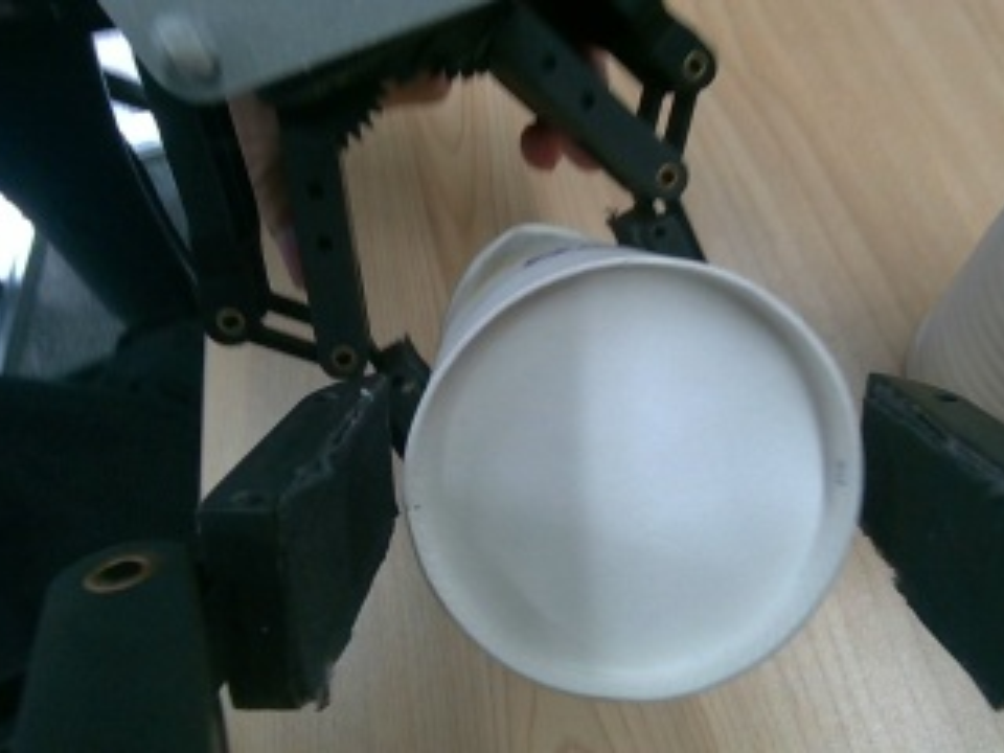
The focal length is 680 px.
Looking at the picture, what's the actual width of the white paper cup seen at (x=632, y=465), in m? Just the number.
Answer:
0.06
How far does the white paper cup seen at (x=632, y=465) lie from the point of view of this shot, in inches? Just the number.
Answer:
3
